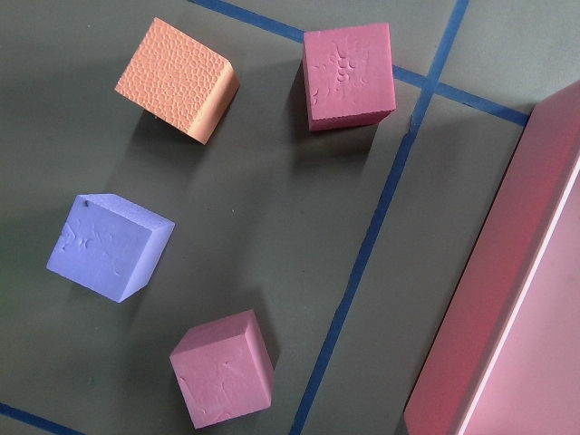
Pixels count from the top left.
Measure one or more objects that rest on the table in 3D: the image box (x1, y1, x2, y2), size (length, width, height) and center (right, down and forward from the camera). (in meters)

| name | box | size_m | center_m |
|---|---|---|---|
| orange cube | [115, 18, 239, 144] | [0.065, 0.060, 0.061] | [-0.081, -0.100, 0.324] |
| blue cube | [47, 194, 175, 302] | [0.064, 0.064, 0.059] | [-0.135, 0.020, 0.334] |
| pink cube | [170, 310, 274, 429] | [0.064, 0.064, 0.057] | [-0.050, 0.116, 0.340] |

